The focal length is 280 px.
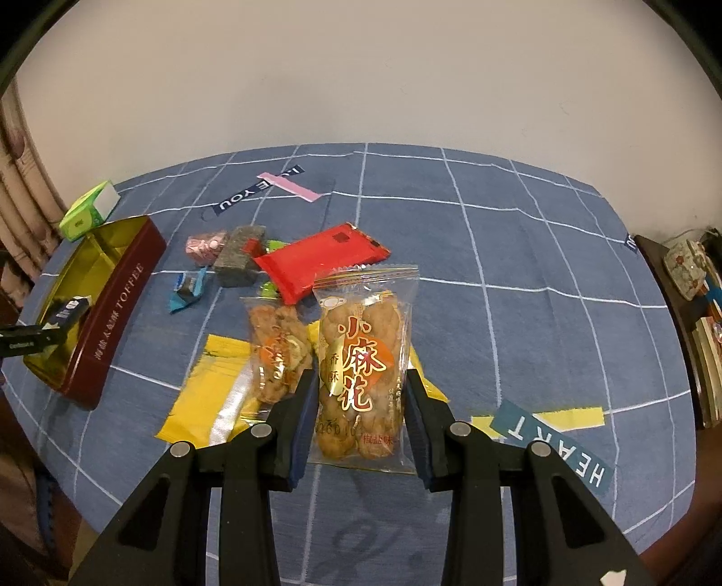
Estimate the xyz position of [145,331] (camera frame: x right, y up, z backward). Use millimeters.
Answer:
(-218, -26, -220)

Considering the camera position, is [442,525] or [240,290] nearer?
[442,525]

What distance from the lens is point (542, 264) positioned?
9.90 inches

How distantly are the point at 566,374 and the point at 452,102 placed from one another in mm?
407

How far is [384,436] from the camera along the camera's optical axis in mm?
94

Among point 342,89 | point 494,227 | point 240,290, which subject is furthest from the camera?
point 342,89

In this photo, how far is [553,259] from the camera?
25.5cm

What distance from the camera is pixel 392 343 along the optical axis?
11.0 centimetres

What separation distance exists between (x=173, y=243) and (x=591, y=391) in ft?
1.58

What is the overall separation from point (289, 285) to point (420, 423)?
0.16m

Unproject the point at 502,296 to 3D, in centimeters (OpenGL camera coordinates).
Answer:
(13.0, 0.9, -23.0)

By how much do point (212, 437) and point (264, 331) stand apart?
8.3cm

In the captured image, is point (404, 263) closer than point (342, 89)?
Yes

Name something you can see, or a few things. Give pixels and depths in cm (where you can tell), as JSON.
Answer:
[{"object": "yellow packet", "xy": [211, 387], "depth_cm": 17.2}, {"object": "grey block", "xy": [238, 261], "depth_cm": 23.0}, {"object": "tin", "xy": [113, 315]}, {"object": "pink candy", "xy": [205, 245], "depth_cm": 23.9}, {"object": "red packet", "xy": [315, 261], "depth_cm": 23.0}, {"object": "blue candy", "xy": [187, 290], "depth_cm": 21.8}]

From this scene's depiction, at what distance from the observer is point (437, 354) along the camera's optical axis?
202 mm

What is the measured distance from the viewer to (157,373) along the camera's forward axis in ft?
0.64

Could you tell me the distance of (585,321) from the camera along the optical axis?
210mm

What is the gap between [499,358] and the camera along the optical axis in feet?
0.64
